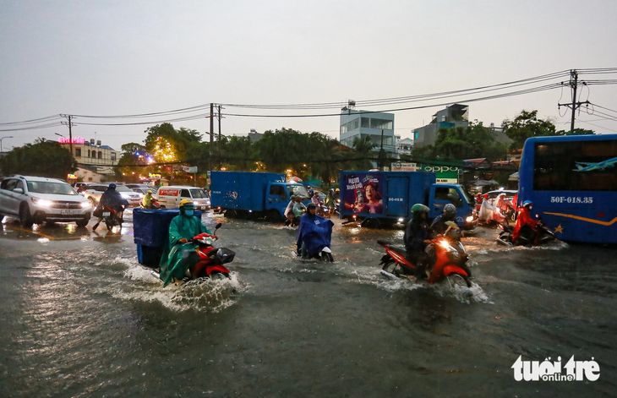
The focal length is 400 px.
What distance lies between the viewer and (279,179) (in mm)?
19234

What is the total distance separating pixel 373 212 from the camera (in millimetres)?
16734

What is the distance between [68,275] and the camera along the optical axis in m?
7.37

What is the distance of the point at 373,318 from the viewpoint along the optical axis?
16.8ft

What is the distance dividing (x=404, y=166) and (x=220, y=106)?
17.2m

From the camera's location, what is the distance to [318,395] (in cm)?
322

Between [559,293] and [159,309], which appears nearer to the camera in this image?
[159,309]

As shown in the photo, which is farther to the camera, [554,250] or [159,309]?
[554,250]

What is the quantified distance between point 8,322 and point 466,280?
20.2ft

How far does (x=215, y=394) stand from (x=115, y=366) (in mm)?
1162

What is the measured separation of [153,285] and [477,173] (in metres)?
42.3

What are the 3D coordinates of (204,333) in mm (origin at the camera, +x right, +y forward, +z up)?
(-1188, 4547, -1530)

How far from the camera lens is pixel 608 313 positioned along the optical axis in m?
5.52

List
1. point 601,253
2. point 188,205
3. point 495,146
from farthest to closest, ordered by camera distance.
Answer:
point 495,146 > point 601,253 > point 188,205

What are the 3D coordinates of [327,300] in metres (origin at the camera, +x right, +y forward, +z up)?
(0.28, 5.91, -1.50)

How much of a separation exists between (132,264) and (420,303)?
18.9 feet

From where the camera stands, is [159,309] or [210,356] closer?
[210,356]

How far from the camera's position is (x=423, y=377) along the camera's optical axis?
11.5 ft

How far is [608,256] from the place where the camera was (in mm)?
10312

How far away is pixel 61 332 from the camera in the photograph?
460 centimetres

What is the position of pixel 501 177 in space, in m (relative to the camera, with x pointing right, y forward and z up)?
(17.71, 36.62, 1.94)

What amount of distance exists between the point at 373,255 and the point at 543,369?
6.20 m

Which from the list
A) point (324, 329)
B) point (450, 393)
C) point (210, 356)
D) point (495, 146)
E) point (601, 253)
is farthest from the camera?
point (495, 146)
